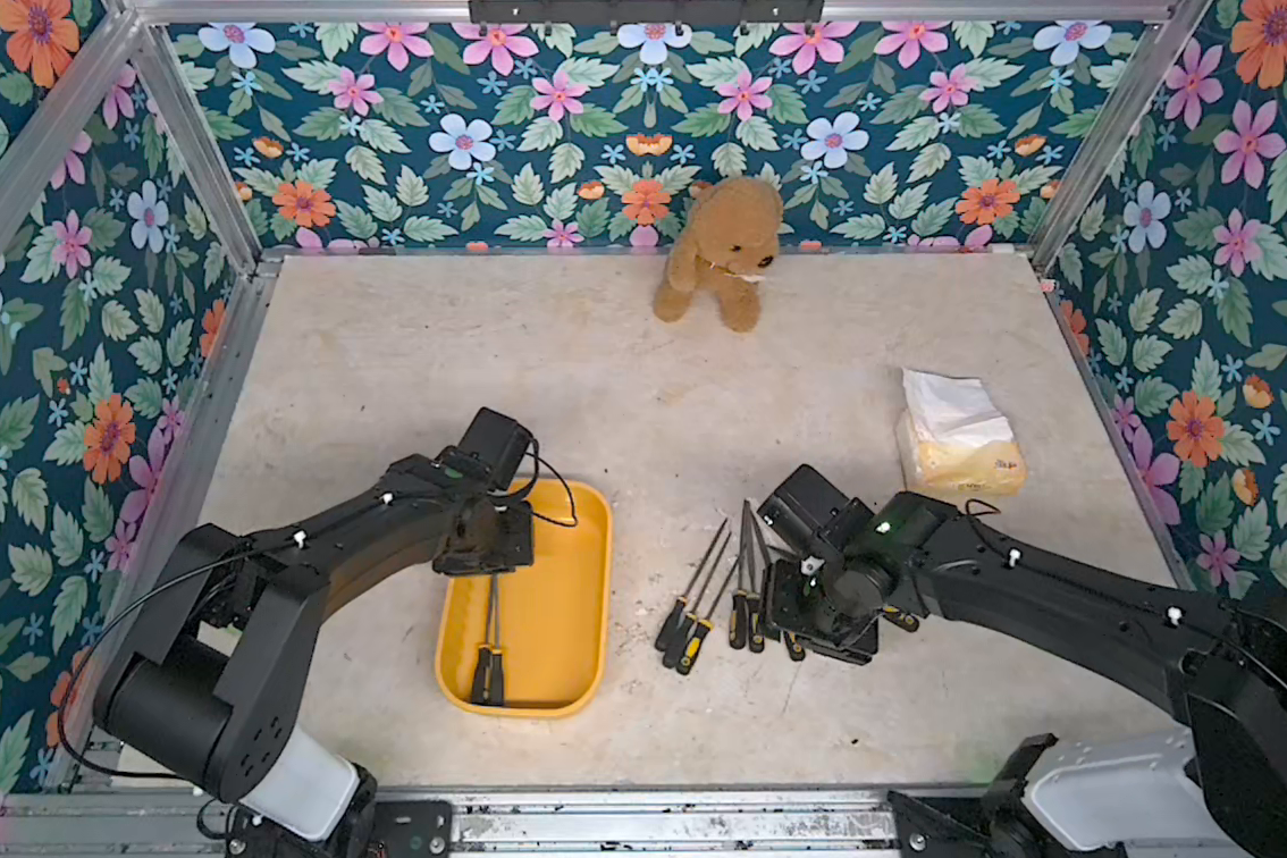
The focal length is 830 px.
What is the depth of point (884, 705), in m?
0.84
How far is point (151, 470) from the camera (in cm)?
103.3
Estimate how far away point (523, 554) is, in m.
0.82
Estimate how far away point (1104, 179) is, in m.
1.13
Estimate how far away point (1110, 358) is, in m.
1.12
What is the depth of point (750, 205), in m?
1.00
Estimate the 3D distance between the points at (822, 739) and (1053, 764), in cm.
22.9
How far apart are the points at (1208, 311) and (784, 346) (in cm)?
47.8
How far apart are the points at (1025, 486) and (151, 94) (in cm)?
114.9
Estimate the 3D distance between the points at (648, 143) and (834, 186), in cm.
27.9
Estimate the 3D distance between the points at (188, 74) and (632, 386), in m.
0.68
